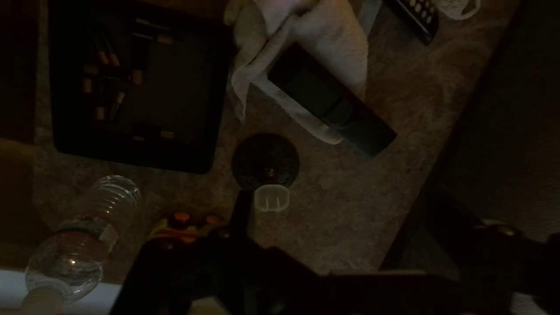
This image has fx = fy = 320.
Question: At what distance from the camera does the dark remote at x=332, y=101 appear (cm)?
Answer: The dark remote at x=332, y=101 is at a depth of 37.9 cm.

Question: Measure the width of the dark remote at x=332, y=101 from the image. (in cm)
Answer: For the dark remote at x=332, y=101, the width is 5.0 cm.

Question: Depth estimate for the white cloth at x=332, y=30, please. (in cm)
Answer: Seen from the camera, the white cloth at x=332, y=30 lies at a depth of 31.9 cm.

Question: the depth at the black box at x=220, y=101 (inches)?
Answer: The range from the camera to the black box at x=220, y=101 is 14.3 in.

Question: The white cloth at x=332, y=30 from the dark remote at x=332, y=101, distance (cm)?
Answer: The distance of the white cloth at x=332, y=30 from the dark remote at x=332, y=101 is about 8.5 cm.

